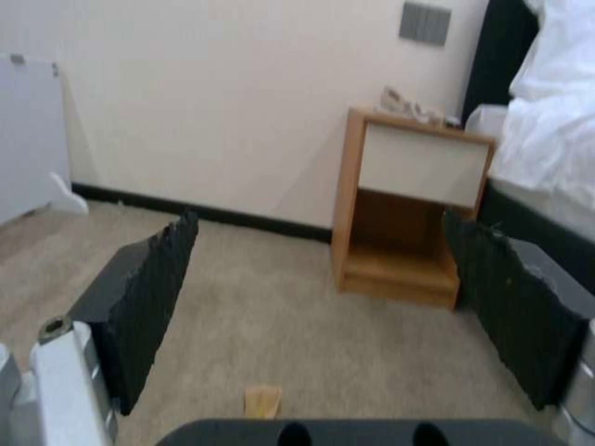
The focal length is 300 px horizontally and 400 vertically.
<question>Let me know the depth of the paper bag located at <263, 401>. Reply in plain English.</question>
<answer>Close to 54.6cm.</answer>
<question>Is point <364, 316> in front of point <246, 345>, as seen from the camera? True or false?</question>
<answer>False.</answer>
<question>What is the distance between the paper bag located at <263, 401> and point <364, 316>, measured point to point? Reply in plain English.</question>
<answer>About 46.5cm.</answer>
